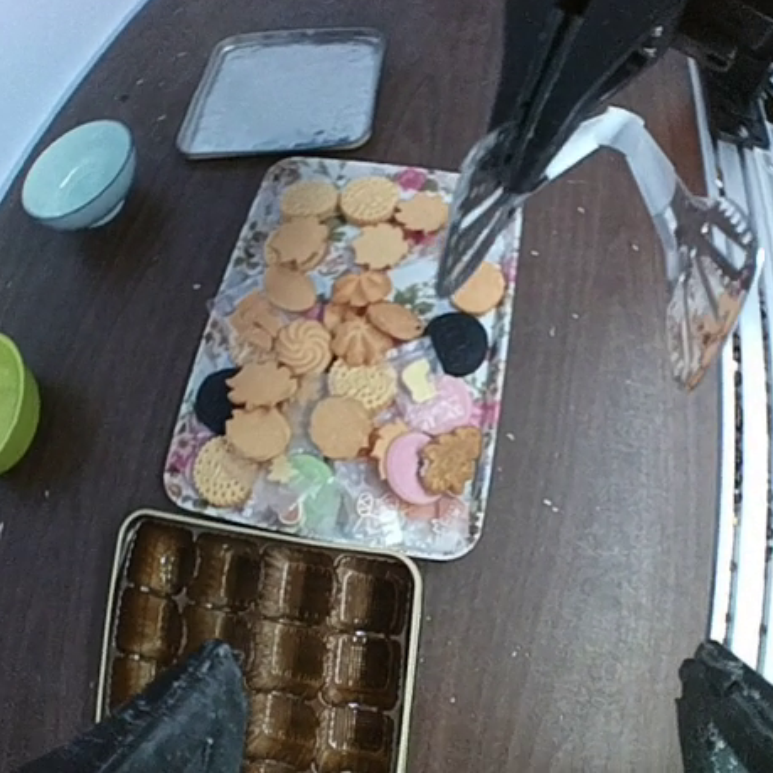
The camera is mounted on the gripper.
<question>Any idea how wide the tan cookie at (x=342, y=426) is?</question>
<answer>around 39 mm</answer>
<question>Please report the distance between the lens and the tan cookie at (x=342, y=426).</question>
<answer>around 346 mm</answer>
